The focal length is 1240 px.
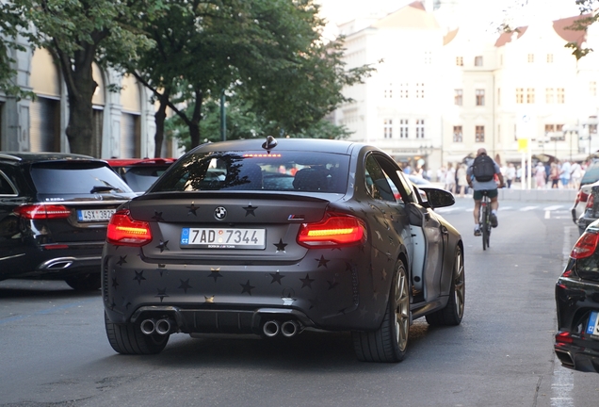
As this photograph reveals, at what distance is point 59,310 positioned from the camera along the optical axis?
11.5 meters

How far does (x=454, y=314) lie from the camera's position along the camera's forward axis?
386 inches

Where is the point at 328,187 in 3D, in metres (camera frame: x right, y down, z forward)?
(0.18, -0.09, 7.55)

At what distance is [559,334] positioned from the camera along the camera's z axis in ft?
20.2

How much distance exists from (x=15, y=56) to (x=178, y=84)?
171 inches

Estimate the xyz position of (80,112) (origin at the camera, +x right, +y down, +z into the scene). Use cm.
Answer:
(-421, -175, 2383)

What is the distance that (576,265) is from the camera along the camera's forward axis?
20.5ft

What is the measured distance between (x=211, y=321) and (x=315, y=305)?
62 cm

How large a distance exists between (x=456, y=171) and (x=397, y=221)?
2414 inches

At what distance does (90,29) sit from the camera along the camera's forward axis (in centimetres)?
2038

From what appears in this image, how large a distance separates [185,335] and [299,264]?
7.80 feet

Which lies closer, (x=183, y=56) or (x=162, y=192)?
(x=162, y=192)

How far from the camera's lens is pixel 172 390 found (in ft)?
22.5

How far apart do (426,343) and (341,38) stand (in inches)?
1379

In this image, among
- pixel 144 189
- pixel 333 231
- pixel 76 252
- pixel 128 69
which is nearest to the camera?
pixel 333 231

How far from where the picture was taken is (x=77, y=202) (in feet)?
40.7

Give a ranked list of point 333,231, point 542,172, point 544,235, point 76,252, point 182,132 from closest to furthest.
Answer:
point 333,231
point 76,252
point 544,235
point 182,132
point 542,172

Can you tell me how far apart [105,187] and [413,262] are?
502 centimetres

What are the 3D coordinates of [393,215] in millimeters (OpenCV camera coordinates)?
(610, 77, 8070)

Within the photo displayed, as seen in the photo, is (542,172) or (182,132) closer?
(182,132)

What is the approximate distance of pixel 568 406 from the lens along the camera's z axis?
6.36 metres

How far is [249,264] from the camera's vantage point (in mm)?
7191

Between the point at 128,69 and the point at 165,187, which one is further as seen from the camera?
the point at 128,69
